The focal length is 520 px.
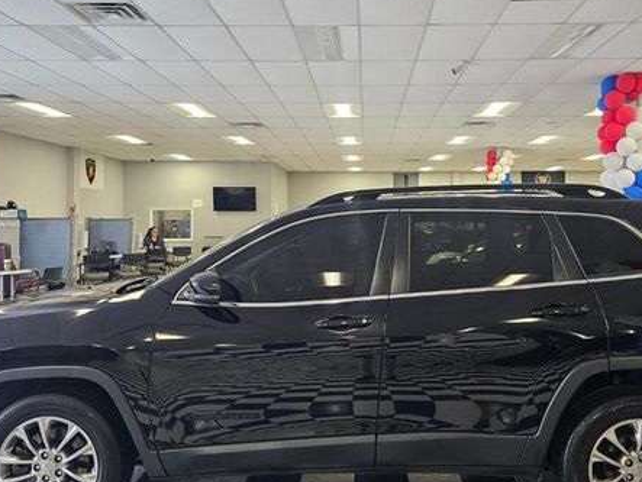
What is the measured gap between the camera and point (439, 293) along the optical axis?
2.20m

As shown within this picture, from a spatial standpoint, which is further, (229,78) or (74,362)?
(229,78)

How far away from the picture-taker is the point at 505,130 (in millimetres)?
9556

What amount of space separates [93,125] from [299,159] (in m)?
6.15

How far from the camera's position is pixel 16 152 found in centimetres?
1046

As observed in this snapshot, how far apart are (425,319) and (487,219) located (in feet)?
1.79

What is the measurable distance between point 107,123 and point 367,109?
457 centimetres

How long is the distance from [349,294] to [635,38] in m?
4.23

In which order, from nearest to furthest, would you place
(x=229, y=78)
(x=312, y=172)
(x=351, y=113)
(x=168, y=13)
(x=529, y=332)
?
(x=529, y=332), (x=168, y=13), (x=229, y=78), (x=351, y=113), (x=312, y=172)

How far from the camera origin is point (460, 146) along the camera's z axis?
11.6 meters

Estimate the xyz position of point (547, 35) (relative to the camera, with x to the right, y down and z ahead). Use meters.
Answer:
(2.08, -1.89, 4.58)

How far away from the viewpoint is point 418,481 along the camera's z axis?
2700 mm

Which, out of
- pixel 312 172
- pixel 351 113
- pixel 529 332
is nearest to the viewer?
pixel 529 332

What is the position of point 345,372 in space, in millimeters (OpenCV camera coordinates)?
(106, 535, 2171)

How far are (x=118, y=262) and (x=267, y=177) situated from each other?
5595 millimetres

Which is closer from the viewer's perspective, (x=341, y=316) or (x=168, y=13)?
(x=341, y=316)

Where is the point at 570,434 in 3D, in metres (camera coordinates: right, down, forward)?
(1.04, 0.81, 2.17)

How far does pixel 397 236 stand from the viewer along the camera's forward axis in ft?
7.57

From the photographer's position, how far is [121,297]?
7.78 feet

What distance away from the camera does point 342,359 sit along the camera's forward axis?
2.17m

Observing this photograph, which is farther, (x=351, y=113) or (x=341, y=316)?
(x=351, y=113)

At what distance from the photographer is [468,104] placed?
7.41m

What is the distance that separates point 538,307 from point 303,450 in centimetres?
113
